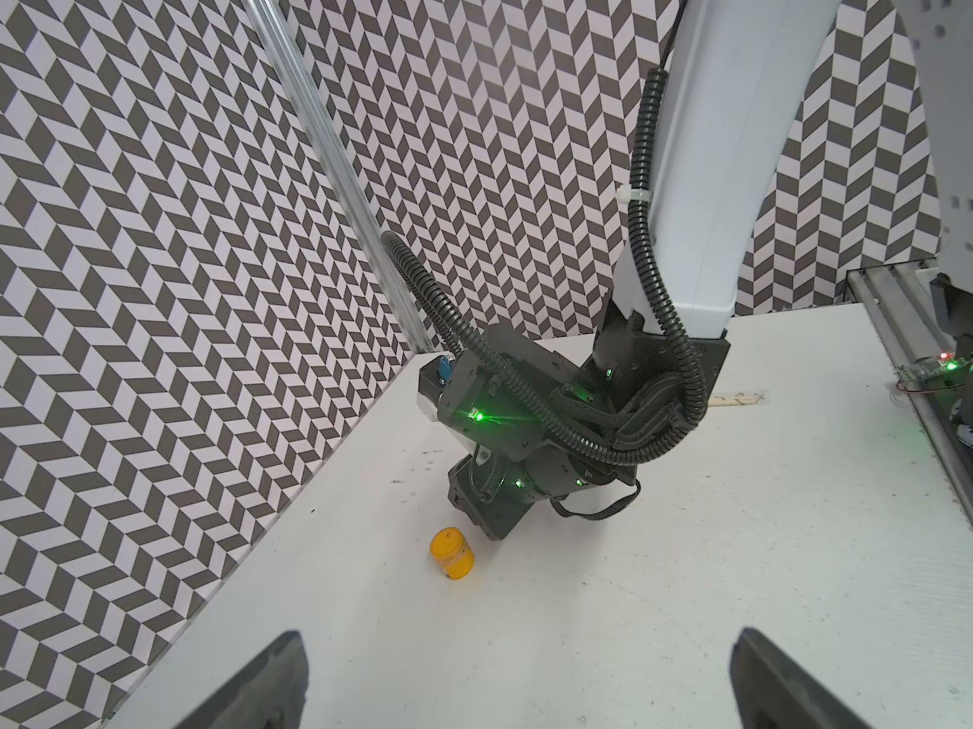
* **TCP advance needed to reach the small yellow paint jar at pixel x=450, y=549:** 9.0 inches.
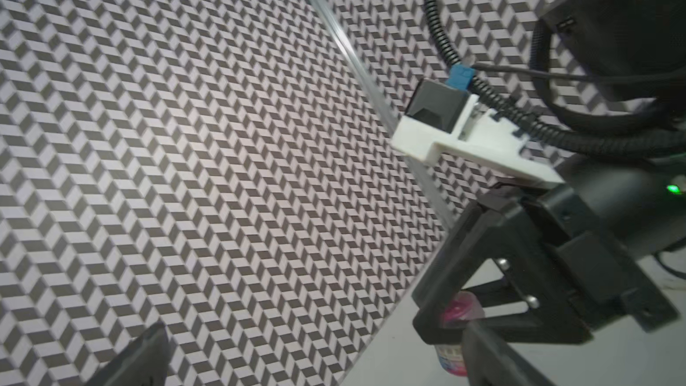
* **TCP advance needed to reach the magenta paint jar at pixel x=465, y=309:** 2.2 inches.
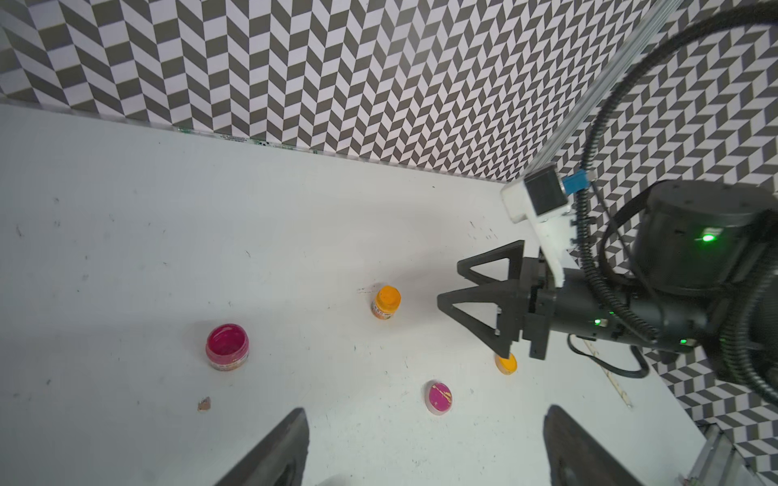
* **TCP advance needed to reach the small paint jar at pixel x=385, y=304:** 9.2 inches.
